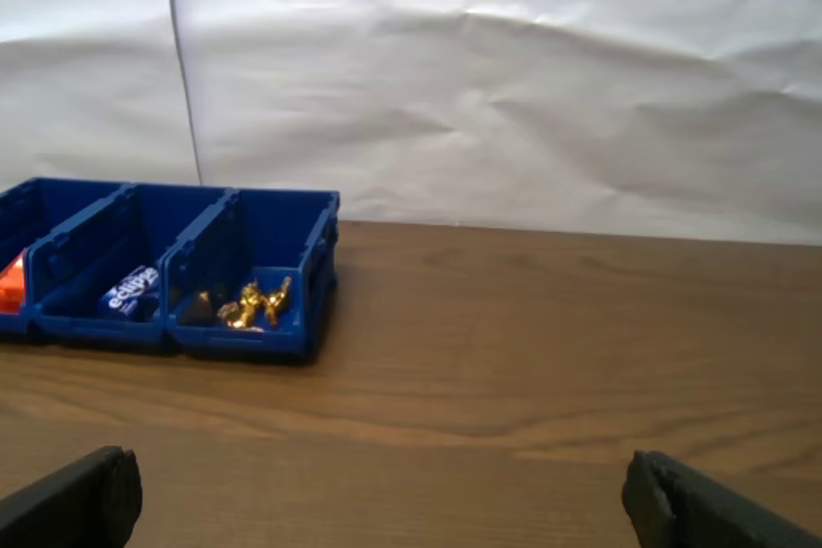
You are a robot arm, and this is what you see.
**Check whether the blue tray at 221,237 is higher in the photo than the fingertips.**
yes

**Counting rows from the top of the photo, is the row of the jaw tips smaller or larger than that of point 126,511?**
smaller

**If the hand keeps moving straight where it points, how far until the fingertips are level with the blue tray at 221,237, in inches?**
approx. 12.8 inches

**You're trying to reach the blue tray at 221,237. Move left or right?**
left

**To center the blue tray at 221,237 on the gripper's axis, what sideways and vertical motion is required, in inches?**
left 5.6 inches, down 3.6 inches

